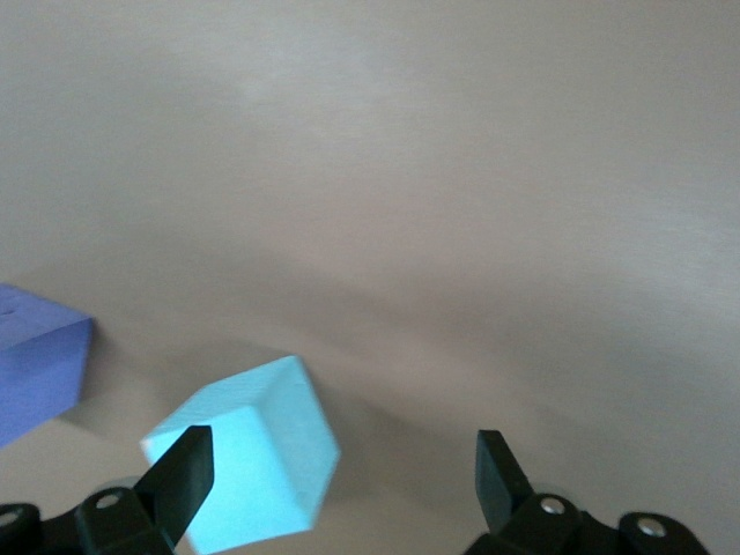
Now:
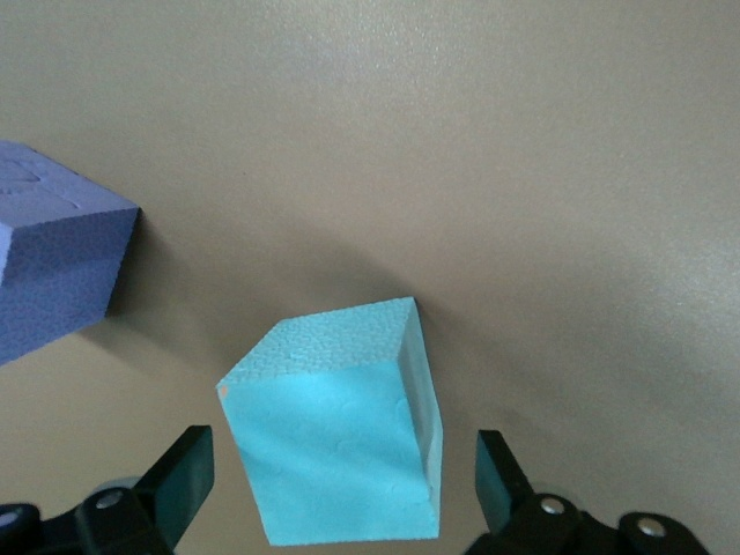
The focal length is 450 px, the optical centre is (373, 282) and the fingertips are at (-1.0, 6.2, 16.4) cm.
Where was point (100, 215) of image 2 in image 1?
[59, 330]
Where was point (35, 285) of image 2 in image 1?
[16, 388]
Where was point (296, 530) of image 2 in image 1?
[213, 538]
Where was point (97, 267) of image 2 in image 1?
[63, 367]
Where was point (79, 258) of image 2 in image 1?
[47, 363]
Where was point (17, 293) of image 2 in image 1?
[5, 395]
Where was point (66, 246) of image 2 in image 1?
[36, 357]
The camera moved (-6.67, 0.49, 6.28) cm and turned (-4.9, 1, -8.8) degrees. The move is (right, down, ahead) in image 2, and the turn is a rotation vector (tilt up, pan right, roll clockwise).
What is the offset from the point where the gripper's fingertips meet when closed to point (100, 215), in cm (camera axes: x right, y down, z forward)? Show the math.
Match in image 1: (59, 330)
Lens distortion: small
Without the rotation = (59, 330) rotated by (4.9, -1, 8.8) degrees = (47, 242)
Shift in x = 47 - 100 = -53 px
Pixels from centre = 47 - 373 = -326 px
Depth = (focal length · move right - pixels from centre · move ahead) / shift = (450 · (-6.67) - (-326) · 6.28) / (-53) = (-3001.5 - (-2047.28)) / (-53) = -954.22 / (-53) = 18.0 cm
Right of the camera = (x - centre x) · depth / focal length = (100 - 373) · 18.0 / 450 = -10.9 cm
Down from the camera = (y - centre y) · depth / focal length = (215 - 282) · 18.0 / 450 = -2.7 cm
From the fingertips = (right, down, depth) - fingertips = (-10.9, -2.7, 18.0) - (-1.0, 6.2, 16.4) = (-9.9, -8.9, 1.6) cm
Is that point where the fingertips would close? no
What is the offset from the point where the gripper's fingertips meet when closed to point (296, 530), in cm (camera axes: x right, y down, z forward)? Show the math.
Match in image 1: (213, 538)
Lens distortion: small
Without the rotation = (213, 538) rotated by (4.9, -1, 8.8) degrees = (178, 464)
Shift in x = 178 - 296 = -118 px
Pixels from centre = 178 - 373 = -195 px
Depth = (focal length · move right - pixels from centre · move ahead) / shift = (450 · (-6.67) - (-195) · 6.28) / (-118) = (-3001.5 - (-1224.6)) / (-118) = -1776.9 / (-118) = 15.1 cm
Right of the camera = (x - centre x) · depth / focal length = (296 - 373) · 15.1 / 450 = -2.6 cm
Down from the camera = (y - centre y) · depth / focal length = (530 - 282) · 15.1 / 450 = 8.3 cm
From the fingertips = (right, down, depth) - fingertips = (-2.6, 8.3, 15.1) - (-1.0, 6.2, 16.4) = (-1.6, 2.1, -1.3) cm
Is that point where the fingertips would close? no
